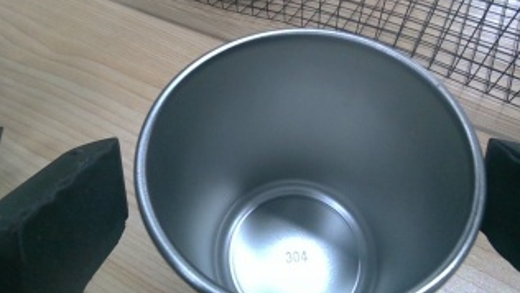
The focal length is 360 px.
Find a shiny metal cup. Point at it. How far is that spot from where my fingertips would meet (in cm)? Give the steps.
Where the fingertips would meet: pixel (295, 148), depth ≈ 11.2 cm
Shiny metal cup: pixel (310, 167), depth ≈ 15.6 cm
Forward = object depth - fingertip depth = 15.6 - 11.2 = 4.4 cm
Right of the fingertips ≈ 1.0 cm
Down from the fingertips ≈ 1.0 cm
Distance = sqrt(forward^2 + right^2 + down^2) = sqrt(4.4^2 + 1.0^2 + 1.0^2) = 4.6 cm
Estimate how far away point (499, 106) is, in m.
0.22
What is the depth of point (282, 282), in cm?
14.8
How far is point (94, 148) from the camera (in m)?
0.08
